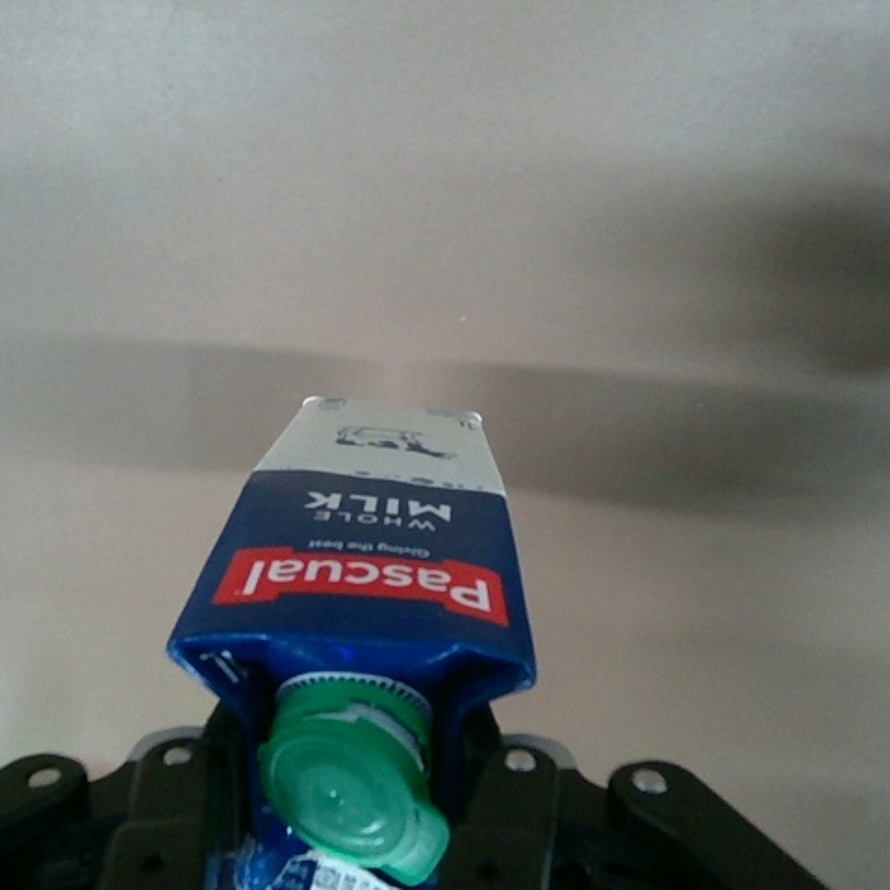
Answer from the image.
Do you know how wide the green cap located at 343,768 is (cm)? A rough figure will do.
3 cm
